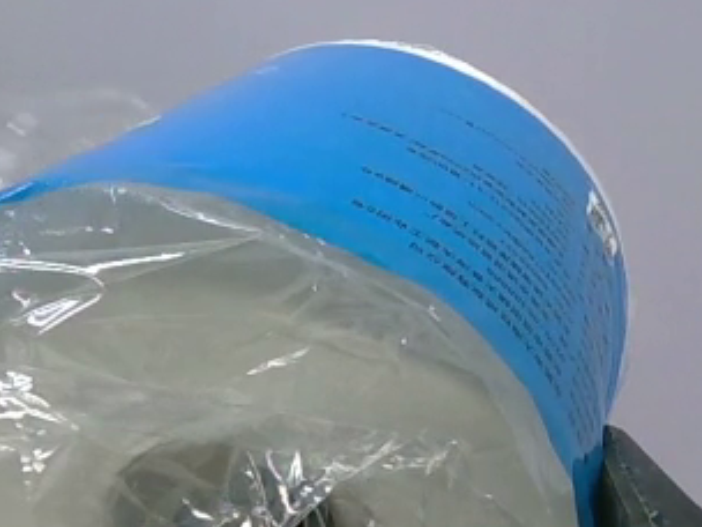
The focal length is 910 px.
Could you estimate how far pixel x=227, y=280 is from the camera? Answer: I'd estimate 10.9 cm.
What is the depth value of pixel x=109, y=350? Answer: 11.3 cm or so.
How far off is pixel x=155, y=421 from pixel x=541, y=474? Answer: It's about 4.7 cm.
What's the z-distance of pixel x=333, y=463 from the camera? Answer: About 10.6 cm.
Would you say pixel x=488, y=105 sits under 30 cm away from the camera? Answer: Yes.
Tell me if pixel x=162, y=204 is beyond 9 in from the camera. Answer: No.
